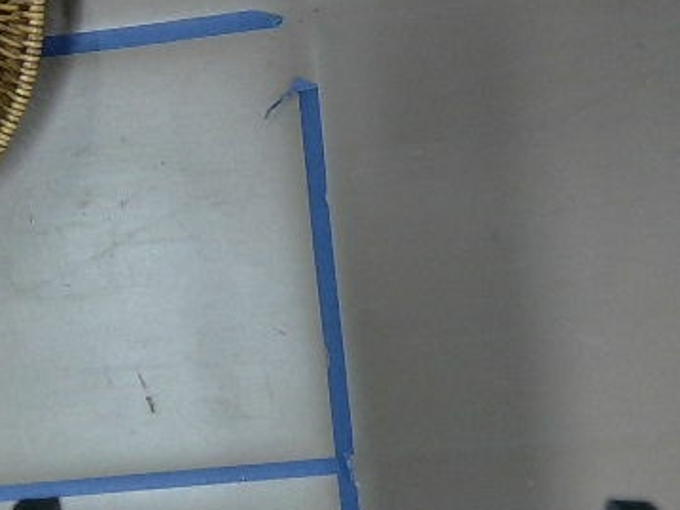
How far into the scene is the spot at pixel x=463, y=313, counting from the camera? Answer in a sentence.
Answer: The range from the camera to the spot at pixel x=463, y=313 is 472 mm.
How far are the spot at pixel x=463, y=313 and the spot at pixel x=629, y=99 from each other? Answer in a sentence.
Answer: The actual distance between the spot at pixel x=463, y=313 and the spot at pixel x=629, y=99 is close to 134 mm.
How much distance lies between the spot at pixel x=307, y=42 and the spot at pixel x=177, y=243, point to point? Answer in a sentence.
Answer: The estimated distance from the spot at pixel x=177, y=243 to the spot at pixel x=307, y=42 is 122 mm.
